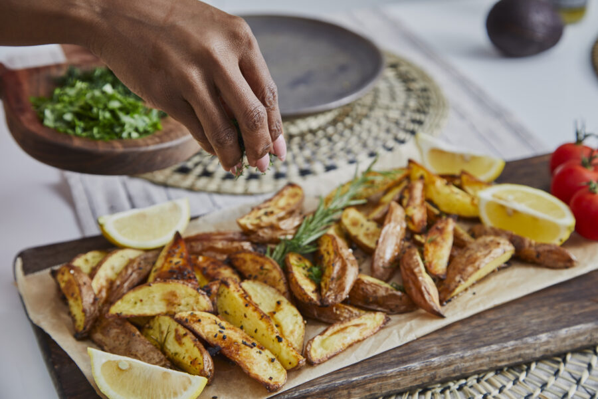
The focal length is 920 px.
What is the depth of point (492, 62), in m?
1.136
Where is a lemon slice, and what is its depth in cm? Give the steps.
Pixel: (526, 212)
Endpoints: (478, 197), (574, 227)
Apparent size = √((574 − 478)² + (227 − 197)²) = 101 px
Actual size ≈ 8.3 cm
Distance from the camera = focal length × actual size / apparent size = 920 × 8.3 / 101 = 75.6 cm
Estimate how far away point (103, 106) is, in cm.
80.2
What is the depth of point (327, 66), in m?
0.978
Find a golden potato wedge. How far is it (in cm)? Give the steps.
Pixel: (236, 348)
Endpoints: (183, 312), (286, 381)
Apparent size = √((286 − 183)² + (381 − 312)²) = 124 px
Actual size ≈ 8.4 cm
Distance from the camera = focal length × actual size / apparent size = 920 × 8.4 / 124 = 62.3 cm
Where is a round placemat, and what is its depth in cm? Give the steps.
Pixel: (330, 135)
Endpoints: (139, 175), (442, 93)
Apparent size = √((442 − 139)² + (175 − 93)²) = 314 px
Actual size ≈ 32.4 cm
Distance from the camera = focal length × actual size / apparent size = 920 × 32.4 / 314 = 94.9 cm
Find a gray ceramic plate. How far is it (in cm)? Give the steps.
Pixel: (315, 62)
Endpoints: (244, 16), (373, 84)
Apparent size = √((373 − 244)² + (84 − 16)²) = 146 px
Actual size ≈ 15.5 cm
Distance from the camera = focal length × actual size / apparent size = 920 × 15.5 / 146 = 97.7 cm
